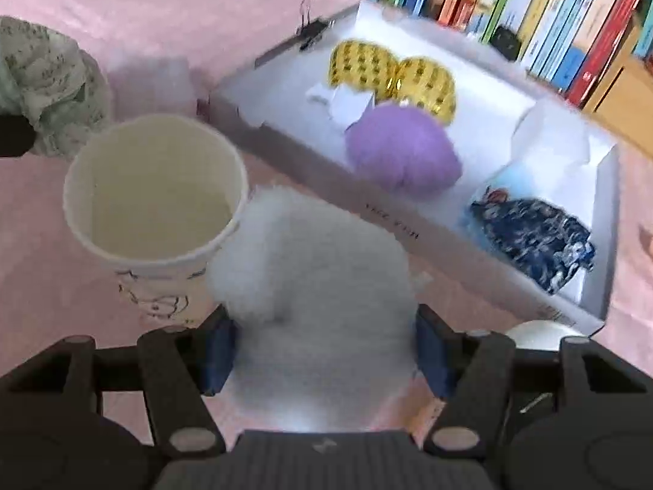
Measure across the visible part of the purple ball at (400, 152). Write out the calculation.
Actual size ~ 7.2 cm
Endpoints: (376, 106), (424, 197)
Size in the image = sqrt((424 - 376)**2 + (197 - 106)**2) = 103 px
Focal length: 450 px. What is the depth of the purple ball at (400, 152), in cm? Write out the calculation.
Distance = focal length * actual size / size in the image = 450 * 7.2 / 103 = 31.5 cm
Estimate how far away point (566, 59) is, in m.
0.467
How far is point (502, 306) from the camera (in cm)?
26.2
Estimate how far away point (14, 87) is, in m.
0.152
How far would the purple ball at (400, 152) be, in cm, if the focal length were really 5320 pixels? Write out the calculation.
Distance = focal length * actual size / size in the image = 5320 * 7.2 / 103 = 371.9 cm
